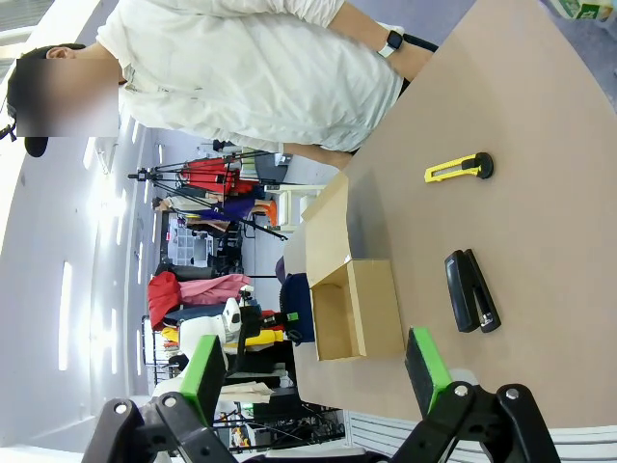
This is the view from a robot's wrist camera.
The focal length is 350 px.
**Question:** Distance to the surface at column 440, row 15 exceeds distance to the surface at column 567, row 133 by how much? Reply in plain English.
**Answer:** The distance from the camera to the surface at column 440, row 15 minus the distance to the surface at column 567, row 133 comes out to 1.14 m.

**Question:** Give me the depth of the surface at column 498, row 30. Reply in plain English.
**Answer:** The surface at column 498, row 30 is at a depth of 0.38 m.

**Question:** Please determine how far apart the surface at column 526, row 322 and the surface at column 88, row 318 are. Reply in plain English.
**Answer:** The surface at column 526, row 322 and the surface at column 88, row 318 are 4.78 m apart.

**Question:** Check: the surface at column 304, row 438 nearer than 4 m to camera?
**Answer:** Yes.

